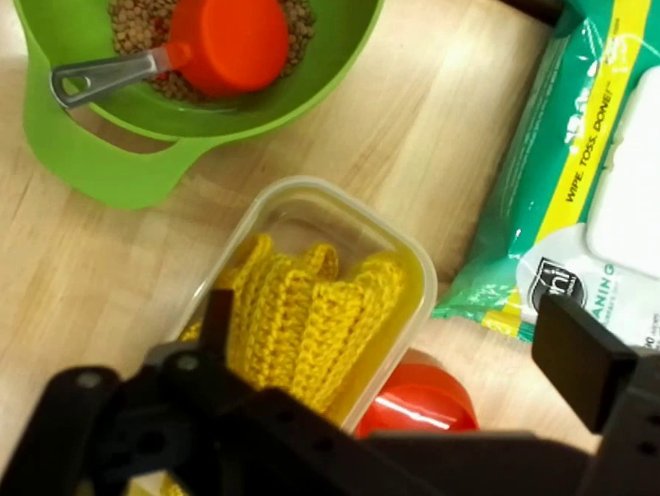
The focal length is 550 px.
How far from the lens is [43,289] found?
354 millimetres

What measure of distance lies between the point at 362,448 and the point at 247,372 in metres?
0.20

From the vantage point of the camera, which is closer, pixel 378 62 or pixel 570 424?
pixel 378 62

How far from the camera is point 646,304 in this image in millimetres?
335

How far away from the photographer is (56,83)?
25.8cm

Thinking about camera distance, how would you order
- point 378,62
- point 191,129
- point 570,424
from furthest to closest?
point 570,424, point 378,62, point 191,129

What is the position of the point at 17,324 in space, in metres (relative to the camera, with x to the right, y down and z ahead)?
(-0.209, 0.051, 0.355)

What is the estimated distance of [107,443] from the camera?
95 mm

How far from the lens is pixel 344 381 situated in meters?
0.31

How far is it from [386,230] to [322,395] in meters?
0.09

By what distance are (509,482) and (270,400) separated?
0.131 ft

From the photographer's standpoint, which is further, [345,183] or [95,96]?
[345,183]

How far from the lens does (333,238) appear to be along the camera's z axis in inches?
14.11

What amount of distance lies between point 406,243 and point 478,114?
0.12 meters

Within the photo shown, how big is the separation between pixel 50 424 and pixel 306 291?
0.556 feet

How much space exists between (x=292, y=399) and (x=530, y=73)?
327mm

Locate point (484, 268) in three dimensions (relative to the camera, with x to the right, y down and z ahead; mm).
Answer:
(88, 12, 325)

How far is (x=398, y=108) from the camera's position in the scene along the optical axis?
14.10 inches

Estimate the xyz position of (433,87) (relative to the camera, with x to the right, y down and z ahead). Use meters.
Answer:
(0.065, -0.102, 0.358)

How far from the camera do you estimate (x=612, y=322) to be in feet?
1.08

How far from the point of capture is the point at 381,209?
0.36 metres

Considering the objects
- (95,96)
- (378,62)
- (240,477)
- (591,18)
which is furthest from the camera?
(378,62)

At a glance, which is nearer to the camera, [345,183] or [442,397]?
[442,397]
